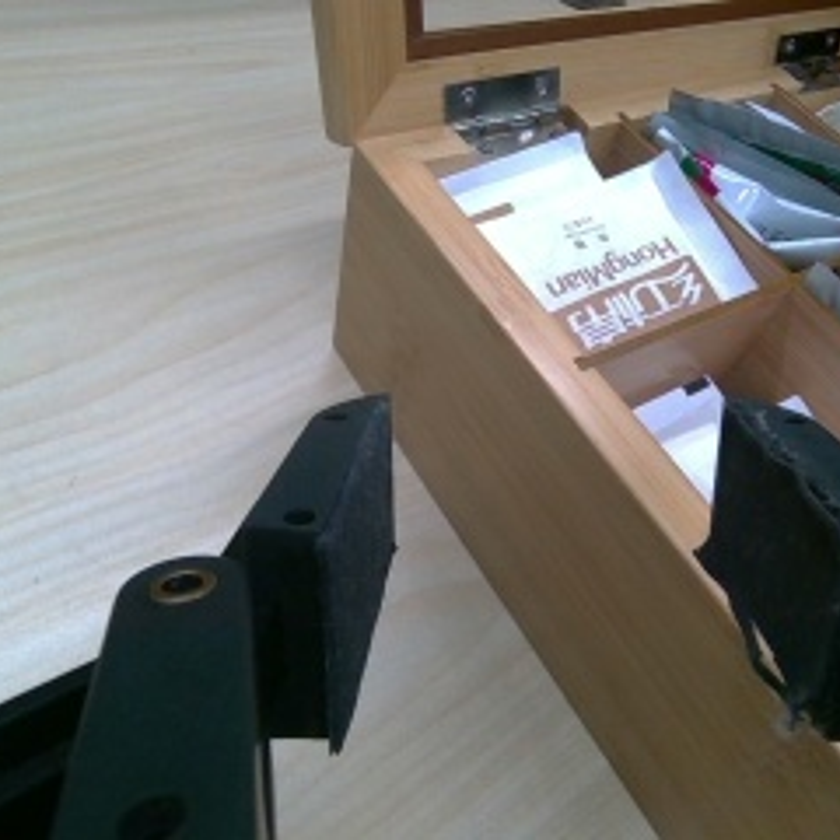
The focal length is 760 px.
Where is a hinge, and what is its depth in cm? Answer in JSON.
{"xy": [502, 110], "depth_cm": 20.2}
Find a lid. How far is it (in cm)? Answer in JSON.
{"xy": [404, 47], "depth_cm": 18.0}
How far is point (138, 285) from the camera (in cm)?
23.5
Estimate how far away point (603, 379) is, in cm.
16.6
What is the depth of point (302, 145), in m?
0.295
